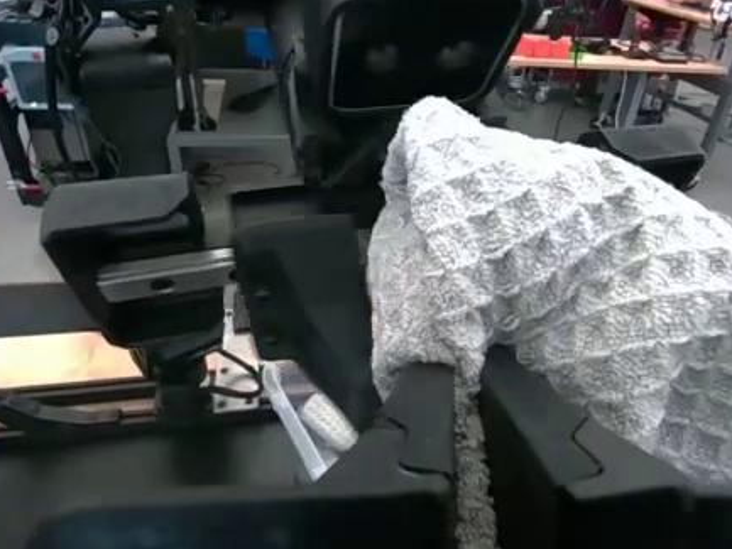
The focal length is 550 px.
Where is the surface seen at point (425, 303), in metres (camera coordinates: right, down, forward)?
(0.010, 0.005, 0.092)

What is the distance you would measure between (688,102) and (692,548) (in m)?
4.589

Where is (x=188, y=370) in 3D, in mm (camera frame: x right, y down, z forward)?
(-192, 106, 615)

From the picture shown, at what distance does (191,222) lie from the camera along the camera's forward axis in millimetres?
153

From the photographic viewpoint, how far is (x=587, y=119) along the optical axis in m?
4.088

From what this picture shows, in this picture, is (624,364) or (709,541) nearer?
(709,541)

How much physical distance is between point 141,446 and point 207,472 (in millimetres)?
83

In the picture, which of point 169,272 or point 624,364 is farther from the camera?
point 169,272

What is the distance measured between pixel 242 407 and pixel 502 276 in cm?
60.3

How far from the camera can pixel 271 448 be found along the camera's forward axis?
24.57 inches

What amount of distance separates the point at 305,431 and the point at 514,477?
400 mm

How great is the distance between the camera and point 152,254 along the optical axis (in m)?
0.155

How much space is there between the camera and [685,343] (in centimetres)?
9.4

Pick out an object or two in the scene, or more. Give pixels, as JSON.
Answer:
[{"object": "white towel", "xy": [465, 428]}]

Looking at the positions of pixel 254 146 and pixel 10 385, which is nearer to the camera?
pixel 10 385

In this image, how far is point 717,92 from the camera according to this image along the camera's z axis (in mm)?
3106

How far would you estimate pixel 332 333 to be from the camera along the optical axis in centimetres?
12.9

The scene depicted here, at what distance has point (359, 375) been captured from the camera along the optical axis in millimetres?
124
